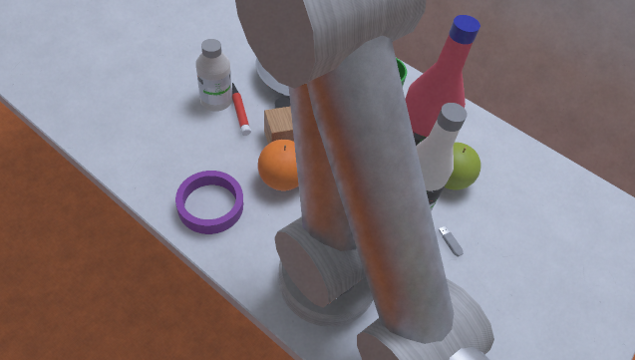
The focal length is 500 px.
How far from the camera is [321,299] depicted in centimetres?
57.4

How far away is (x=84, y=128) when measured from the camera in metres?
0.799

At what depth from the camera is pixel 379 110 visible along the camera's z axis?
39.9cm

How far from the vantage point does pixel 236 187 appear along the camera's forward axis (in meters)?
0.732

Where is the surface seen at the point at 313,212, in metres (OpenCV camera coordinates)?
(-0.004, 0.034, 0.521)

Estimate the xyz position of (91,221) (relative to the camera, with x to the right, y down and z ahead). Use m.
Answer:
(-0.799, 0.148, 1.756)

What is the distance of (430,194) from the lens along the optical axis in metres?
0.659

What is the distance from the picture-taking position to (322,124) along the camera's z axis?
1.380 feet

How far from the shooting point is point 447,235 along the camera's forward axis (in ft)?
2.428

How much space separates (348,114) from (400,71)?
0.460 metres

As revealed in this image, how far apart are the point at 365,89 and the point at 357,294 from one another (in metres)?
0.333

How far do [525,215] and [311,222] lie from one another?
417 millimetres

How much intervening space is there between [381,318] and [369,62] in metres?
0.278

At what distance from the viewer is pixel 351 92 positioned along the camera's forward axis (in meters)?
0.389
